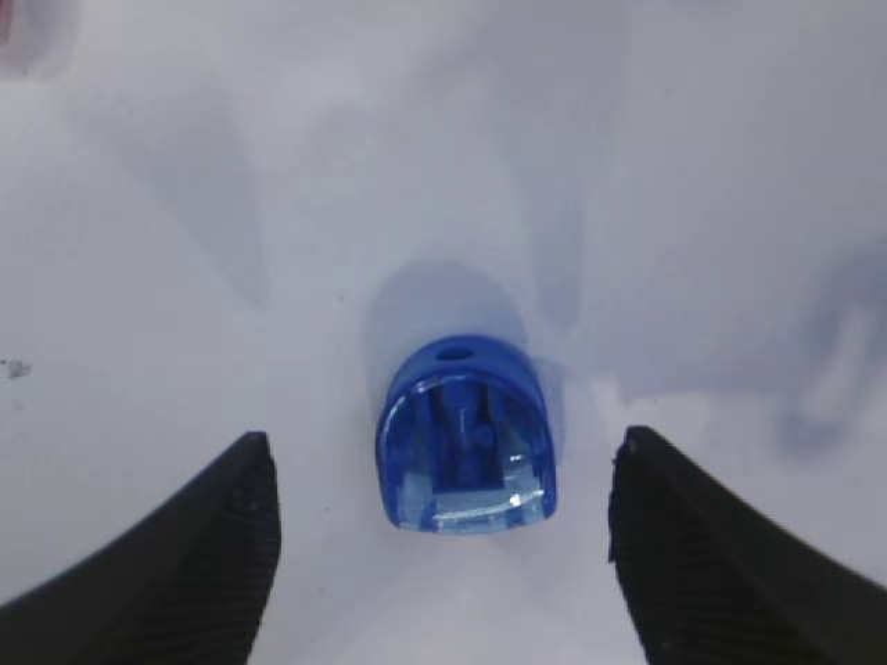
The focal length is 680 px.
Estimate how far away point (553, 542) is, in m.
0.16
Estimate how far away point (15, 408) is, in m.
0.16
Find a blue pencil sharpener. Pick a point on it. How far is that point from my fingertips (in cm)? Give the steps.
Where the fingertips would meet: pixel (439, 448), depth ~ 12.1 cm
Blue pencil sharpener: pixel (464, 441), depth ~ 13.6 cm
Ahead = object depth - fingertip depth = 13.6 - 12.1 = 1.5 cm
Right of the fingertips ~ 0.5 cm
Down from the fingertips ~ 0.2 cm
Distance = sqrt(ahead**2 + right**2 + down**2) = sqrt(1.5**2 + 0.5**2 + 0.2**2) = 1.6 cm
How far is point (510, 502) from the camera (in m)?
0.14
